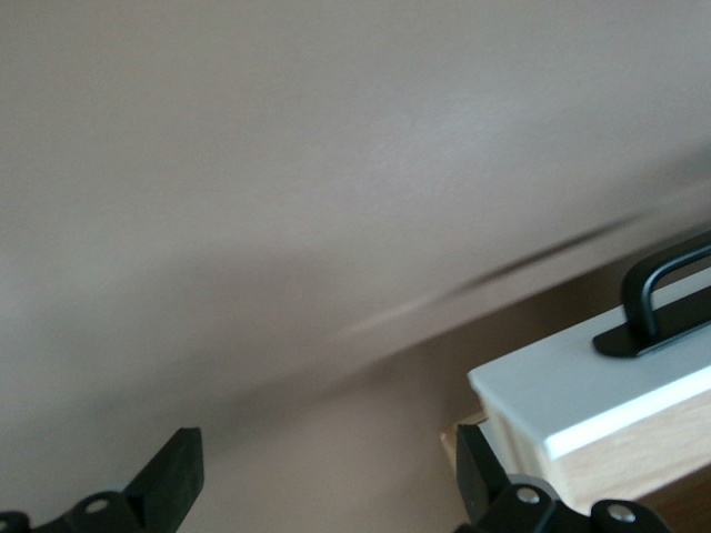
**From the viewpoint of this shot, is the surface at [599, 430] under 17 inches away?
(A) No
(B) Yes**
B

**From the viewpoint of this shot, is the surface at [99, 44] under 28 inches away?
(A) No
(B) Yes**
B

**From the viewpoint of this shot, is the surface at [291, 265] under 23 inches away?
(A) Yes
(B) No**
A

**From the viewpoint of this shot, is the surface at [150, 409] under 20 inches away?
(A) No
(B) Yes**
B

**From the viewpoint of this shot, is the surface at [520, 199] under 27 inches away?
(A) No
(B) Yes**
B

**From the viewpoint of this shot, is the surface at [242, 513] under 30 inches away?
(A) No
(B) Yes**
B

